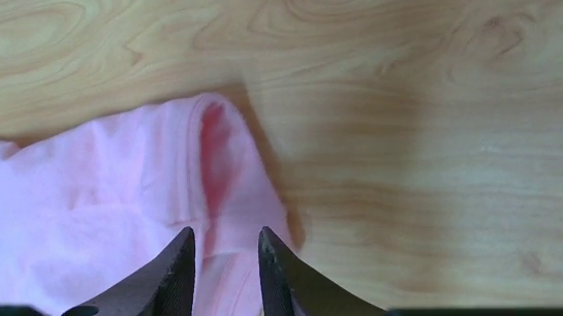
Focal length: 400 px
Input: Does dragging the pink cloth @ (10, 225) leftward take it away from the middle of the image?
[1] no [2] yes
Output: [2]
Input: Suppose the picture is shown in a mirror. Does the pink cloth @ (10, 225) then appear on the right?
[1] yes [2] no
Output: [1]
